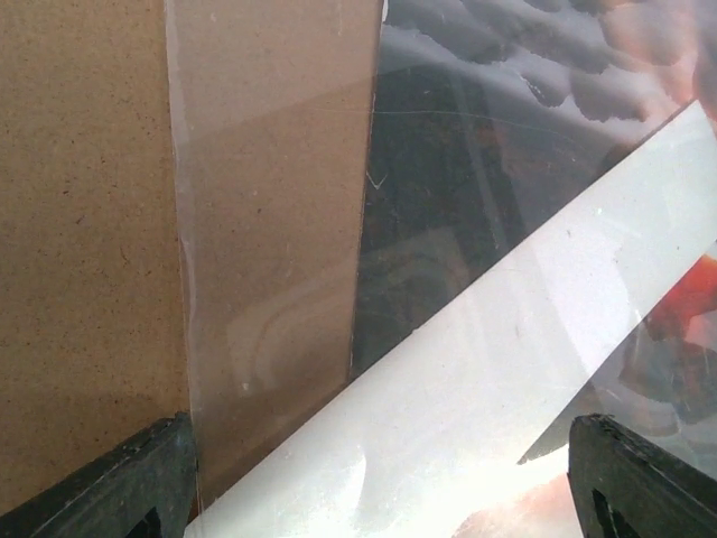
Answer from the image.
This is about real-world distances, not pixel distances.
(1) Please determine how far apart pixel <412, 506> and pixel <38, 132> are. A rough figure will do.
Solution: 116 mm
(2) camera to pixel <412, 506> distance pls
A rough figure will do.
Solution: 121 mm
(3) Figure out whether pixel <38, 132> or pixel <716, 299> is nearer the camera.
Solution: Pixel <38, 132>
